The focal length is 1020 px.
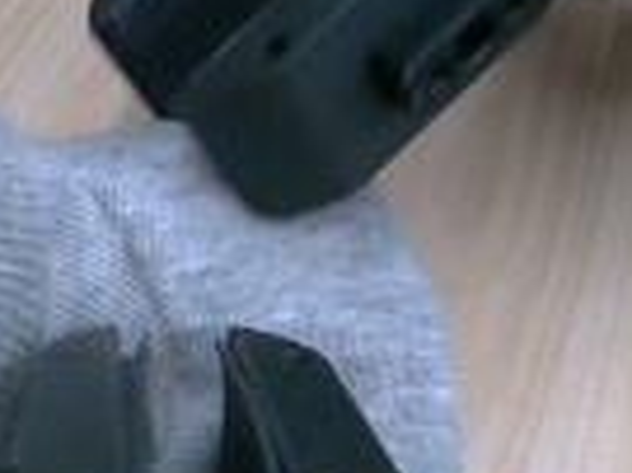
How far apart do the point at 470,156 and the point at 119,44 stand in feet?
0.274

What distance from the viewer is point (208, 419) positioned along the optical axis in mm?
92

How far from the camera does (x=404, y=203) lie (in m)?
0.169

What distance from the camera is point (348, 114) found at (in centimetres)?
10.1

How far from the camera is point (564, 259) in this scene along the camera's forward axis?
0.584ft

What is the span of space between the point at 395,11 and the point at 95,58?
73mm

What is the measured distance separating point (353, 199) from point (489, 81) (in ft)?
0.300

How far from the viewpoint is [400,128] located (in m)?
0.107

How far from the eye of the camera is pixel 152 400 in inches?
3.61

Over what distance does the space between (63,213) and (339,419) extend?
0.029m

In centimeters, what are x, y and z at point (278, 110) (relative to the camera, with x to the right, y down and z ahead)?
(-0.4, -1.2, 9.7)

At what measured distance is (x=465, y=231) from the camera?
171 millimetres

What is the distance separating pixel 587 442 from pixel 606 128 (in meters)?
0.070

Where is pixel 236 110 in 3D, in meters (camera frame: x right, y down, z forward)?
(-0.008, -0.012, 0.097)

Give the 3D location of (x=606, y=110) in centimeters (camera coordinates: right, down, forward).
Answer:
(5.1, -2.2, 20.8)

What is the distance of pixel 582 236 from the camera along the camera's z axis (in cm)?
18.4

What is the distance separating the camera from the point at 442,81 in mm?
105

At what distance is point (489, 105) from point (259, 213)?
0.097m
